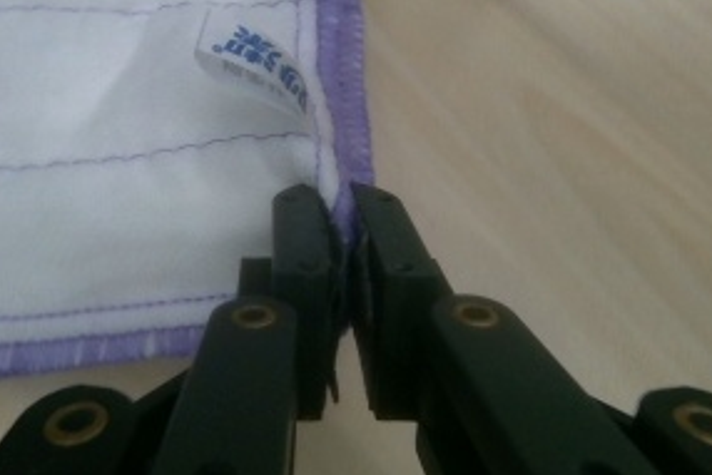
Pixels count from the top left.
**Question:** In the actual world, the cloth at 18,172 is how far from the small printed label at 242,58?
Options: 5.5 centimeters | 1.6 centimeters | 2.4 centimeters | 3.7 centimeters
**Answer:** 5.5 centimeters

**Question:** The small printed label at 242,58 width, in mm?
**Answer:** 11 millimeters

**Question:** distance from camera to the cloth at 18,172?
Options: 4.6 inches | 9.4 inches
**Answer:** 4.6 inches

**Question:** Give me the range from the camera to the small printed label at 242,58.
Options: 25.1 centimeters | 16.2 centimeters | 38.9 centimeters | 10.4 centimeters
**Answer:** 10.4 centimeters

